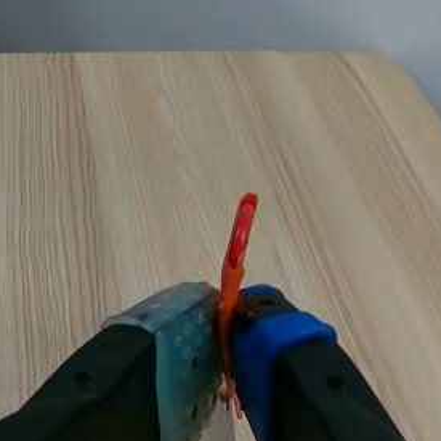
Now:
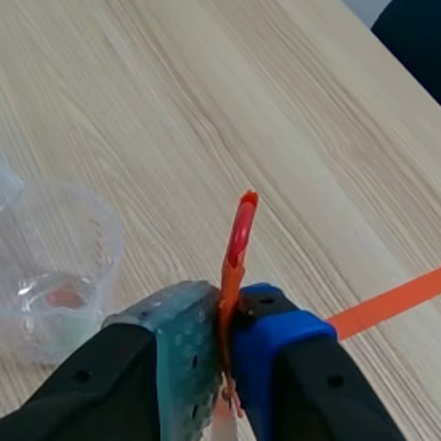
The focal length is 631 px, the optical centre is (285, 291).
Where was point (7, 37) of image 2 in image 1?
[178, 237]
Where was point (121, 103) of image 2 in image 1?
hidden
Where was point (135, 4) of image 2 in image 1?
[310, 215]
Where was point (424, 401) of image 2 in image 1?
out of view
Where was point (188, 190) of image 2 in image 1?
out of view
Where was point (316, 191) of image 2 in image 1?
out of view
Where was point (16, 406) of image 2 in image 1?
out of view
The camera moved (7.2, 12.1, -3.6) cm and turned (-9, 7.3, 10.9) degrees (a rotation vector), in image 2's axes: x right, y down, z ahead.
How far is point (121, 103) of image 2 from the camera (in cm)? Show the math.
Match in image 1: hidden, so can't triangulate
Depth by eye ≈ 53.3 cm
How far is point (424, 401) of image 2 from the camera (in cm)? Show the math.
Match in image 1: out of view, so can't triangulate
Depth by eye ≈ 43.0 cm
